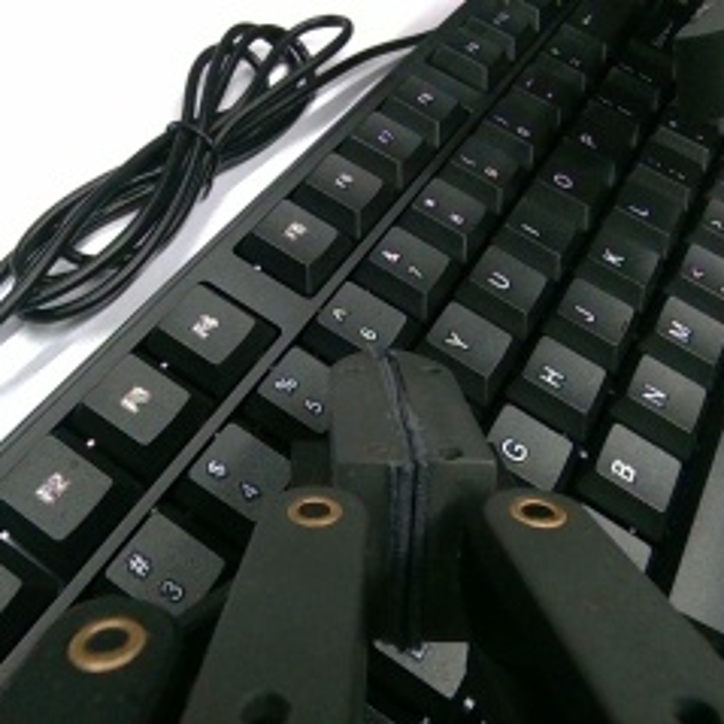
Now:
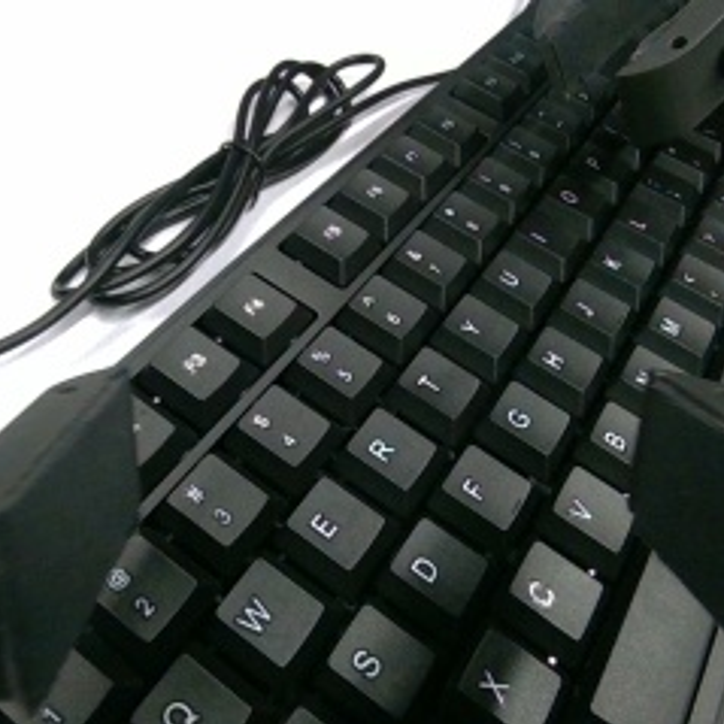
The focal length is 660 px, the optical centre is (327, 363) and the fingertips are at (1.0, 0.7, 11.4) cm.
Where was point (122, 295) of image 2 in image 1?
[56, 308]
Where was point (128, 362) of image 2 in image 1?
[58, 398]
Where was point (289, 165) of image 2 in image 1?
[246, 146]
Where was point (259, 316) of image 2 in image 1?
[211, 337]
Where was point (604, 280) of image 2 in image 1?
[604, 278]
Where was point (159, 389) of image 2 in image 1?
[95, 432]
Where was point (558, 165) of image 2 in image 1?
[550, 143]
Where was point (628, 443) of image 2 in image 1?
[637, 473]
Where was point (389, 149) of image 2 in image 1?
[359, 129]
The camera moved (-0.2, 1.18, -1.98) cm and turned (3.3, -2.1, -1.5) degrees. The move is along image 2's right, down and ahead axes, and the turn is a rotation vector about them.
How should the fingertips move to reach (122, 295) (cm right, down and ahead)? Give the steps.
In image 1: (56, 308)
Lens distortion: small
With the camera's turn undone = (56, 308) rotated by (-3.3, 2.1, 1.5) degrees = (86, 340)
Disparity in y = 340 - 295 = 45 px
Pixels from centre = 340 - 363 = -23 px
Depth = (focal length * move down - pixels from centre * move ahead) / disparity = (660 * 1.18 - (-23) * (-1.98)) / 45 = (778.8 - 45.54) / 45 = 733.26 / 45 = 16.3 cm
Right of the camera = (x - centre x) * depth / focal length = (122 - 327) * 16.3 / 660 = -5.1 cm
Down from the camera = (y - centre y) * depth / focal length = (295 - 363) * 16.3 / 660 = -1.7 cm
Offset = (right, down, depth) - fingertips = (-5.1, -1.7, 16.3) - (1.0, 0.7, 11.4) = (-6.1, -2.4, 4.9) cm
Between the fingers? no
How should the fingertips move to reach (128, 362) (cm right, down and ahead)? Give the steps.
In image 1: (58, 398)
Lens distortion: small
With the camera's turn undone = (58, 398) rotated by (-3.3, 2.1, 1.5) degrees = (83, 429)
Disparity in y = 429 - 362 = 67 px
Pixels from centre = 429 - 363 = 66 px
Depth = (focal length * move down - pixels from centre * move ahead) / disparity = (660 * 1.18 - 66 * (-1.98)) / 67 = (778.8 - (-130.68)) / 67 = 909.48 / 67 = 13.6 cm
Right of the camera = (x - centre x) * depth / focal length = (128 - 327) * 13.6 / 660 = -4.1 cm
Down from the camera = (y - centre y) * depth / focal length = (362 - 363) * 13.6 / 660 = 0.0 cm
Offset = (right, down, depth) - fingertips = (-4.1, 0.0, 13.6) - (1.0, 0.7, 11.4) = (-5.1, -0.7, 2.2) cm
Between the fingers? no
